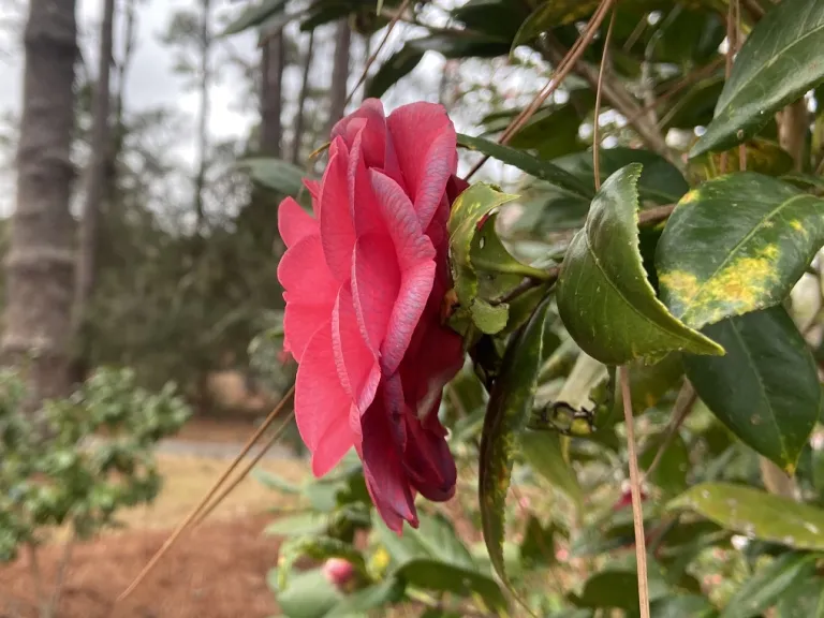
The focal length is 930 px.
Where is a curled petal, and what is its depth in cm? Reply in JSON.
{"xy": [322, 403], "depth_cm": 21.9}
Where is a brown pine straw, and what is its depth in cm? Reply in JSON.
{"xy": [205, 498], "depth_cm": 23.7}
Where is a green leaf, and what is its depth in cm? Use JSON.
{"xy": [509, 427], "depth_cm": 22.2}
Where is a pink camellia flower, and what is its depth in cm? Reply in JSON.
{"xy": [378, 305], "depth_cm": 19.9}
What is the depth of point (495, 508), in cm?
22.8
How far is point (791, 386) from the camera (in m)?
0.23
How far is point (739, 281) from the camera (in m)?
0.18
